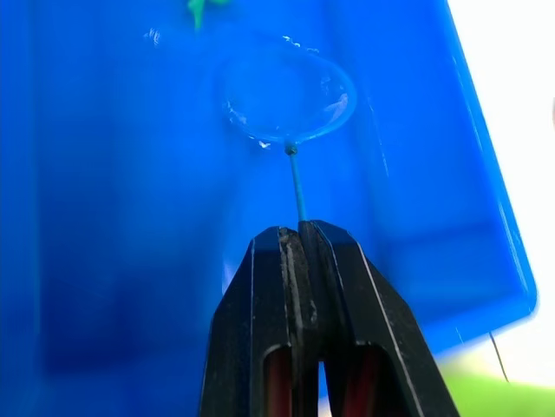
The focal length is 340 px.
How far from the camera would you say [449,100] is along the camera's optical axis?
165 millimetres

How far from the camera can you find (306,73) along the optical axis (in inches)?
7.08

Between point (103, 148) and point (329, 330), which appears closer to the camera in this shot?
point (329, 330)

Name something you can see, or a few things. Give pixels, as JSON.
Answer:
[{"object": "net", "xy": [286, 97]}]

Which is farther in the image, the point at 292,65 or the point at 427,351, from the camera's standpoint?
the point at 292,65

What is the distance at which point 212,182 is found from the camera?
6.31 inches

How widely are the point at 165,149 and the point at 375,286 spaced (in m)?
0.13

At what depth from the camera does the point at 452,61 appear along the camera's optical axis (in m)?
0.16

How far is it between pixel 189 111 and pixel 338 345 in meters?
0.14

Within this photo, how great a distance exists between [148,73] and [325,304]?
153mm

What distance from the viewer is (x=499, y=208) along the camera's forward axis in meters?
0.15

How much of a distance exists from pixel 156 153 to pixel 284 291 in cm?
12.1

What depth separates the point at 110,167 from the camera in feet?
0.50

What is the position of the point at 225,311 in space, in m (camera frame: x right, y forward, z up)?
(-0.009, 0.061, -0.019)

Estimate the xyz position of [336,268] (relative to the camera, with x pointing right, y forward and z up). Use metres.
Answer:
(0.011, 0.067, -0.012)

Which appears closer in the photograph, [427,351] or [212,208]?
[427,351]

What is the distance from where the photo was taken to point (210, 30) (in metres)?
0.18

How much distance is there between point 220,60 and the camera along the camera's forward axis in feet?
0.58
